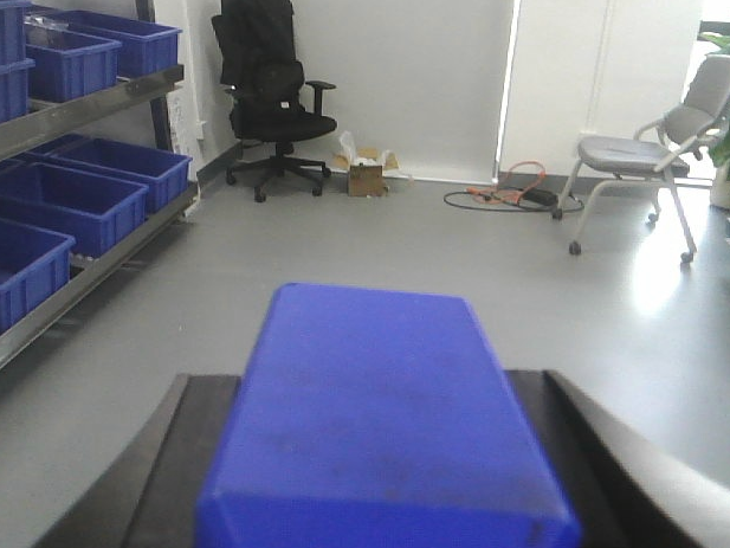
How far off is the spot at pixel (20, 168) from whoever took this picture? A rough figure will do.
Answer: about 87 in
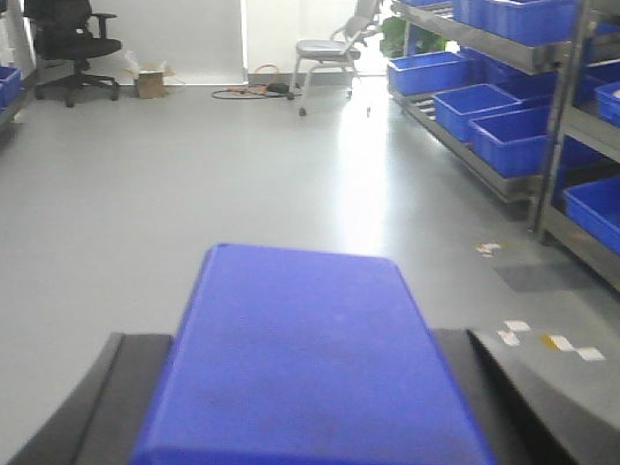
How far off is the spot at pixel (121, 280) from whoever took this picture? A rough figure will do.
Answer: about 80 in
